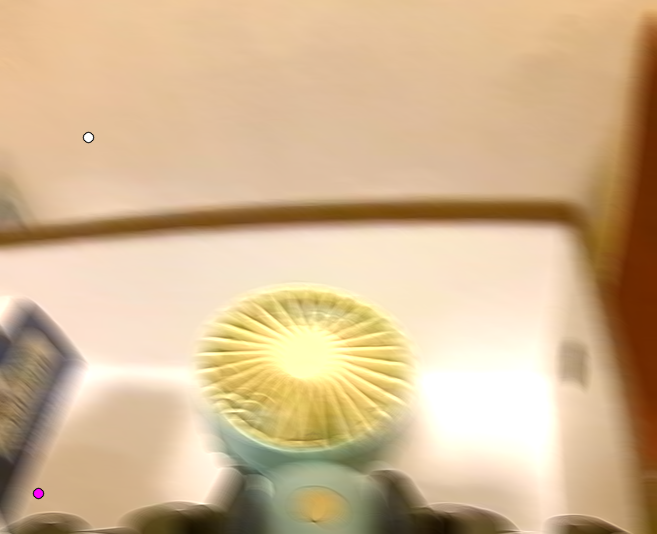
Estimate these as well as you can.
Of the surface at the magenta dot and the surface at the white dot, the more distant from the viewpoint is the surface at the white dot.
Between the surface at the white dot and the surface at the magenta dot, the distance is 27.2 centimeters.
